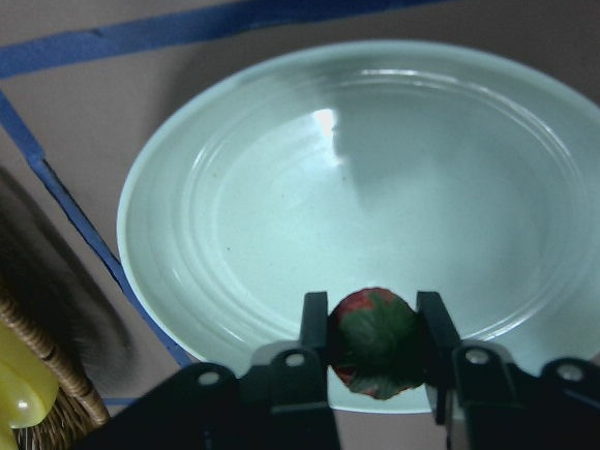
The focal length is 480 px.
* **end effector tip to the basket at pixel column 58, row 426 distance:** 256 millimeters
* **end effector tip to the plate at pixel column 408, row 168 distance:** 53 millimeters
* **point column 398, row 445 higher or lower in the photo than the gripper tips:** lower
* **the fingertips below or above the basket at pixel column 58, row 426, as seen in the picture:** above
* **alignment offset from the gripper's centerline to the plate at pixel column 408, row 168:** right: 12 millimeters / up: 47 millimeters
